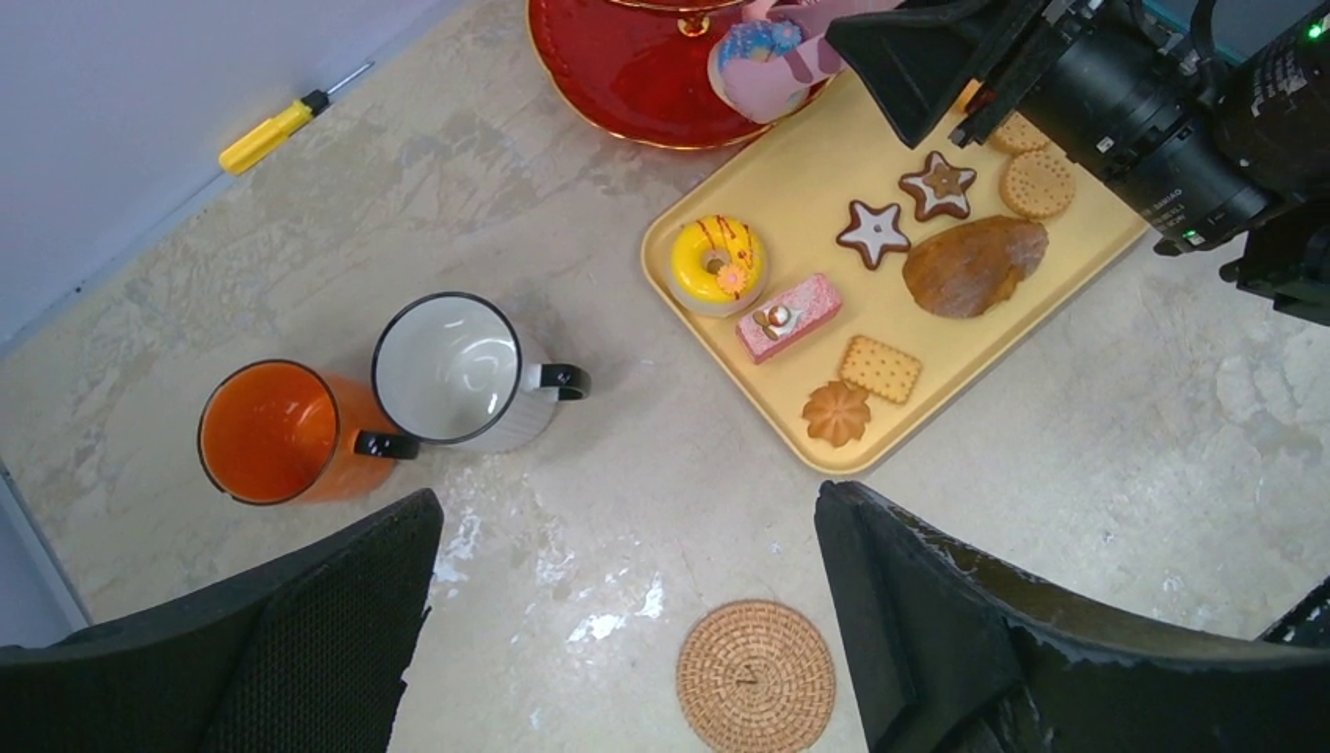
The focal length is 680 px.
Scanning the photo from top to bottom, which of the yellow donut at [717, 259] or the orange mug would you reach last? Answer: the orange mug
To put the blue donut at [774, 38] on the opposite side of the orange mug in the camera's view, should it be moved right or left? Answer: left
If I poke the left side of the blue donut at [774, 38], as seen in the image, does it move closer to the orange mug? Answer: no
